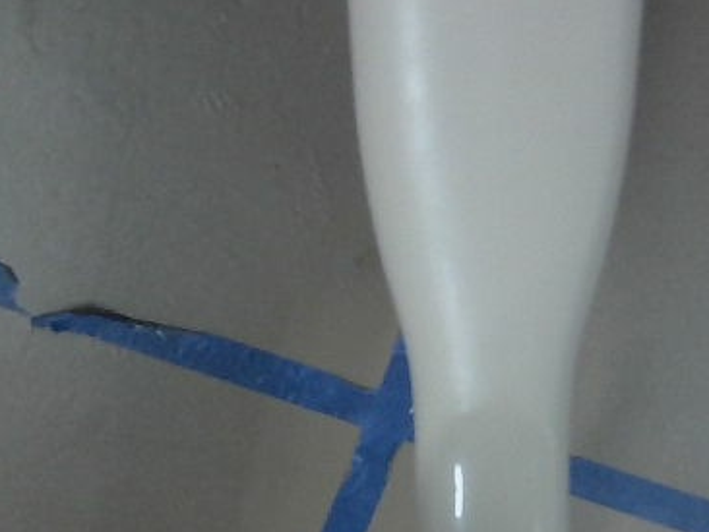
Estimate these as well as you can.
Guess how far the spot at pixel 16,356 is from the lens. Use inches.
I'd estimate 7.9 in.

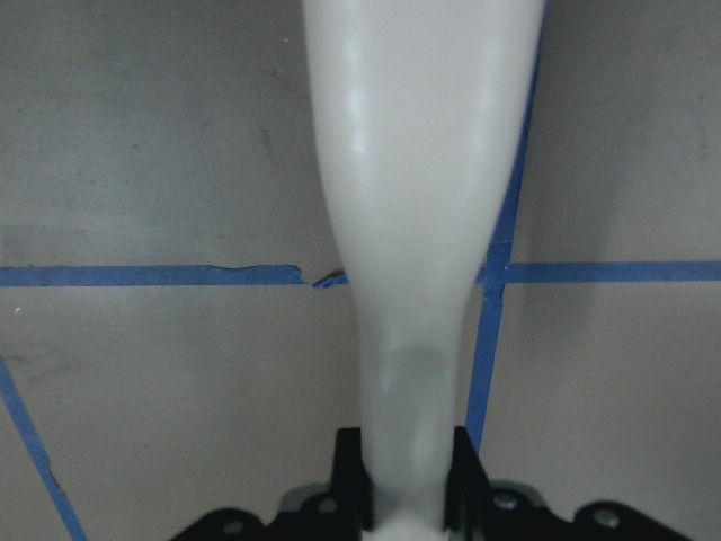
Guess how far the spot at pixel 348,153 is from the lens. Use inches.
I'd estimate 4.0 in.

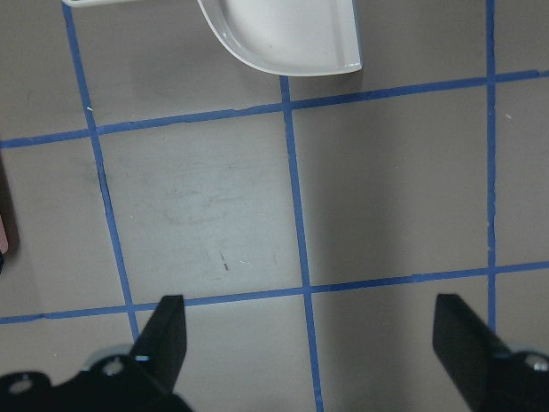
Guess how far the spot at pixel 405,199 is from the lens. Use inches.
I'd estimate 20.0 in.

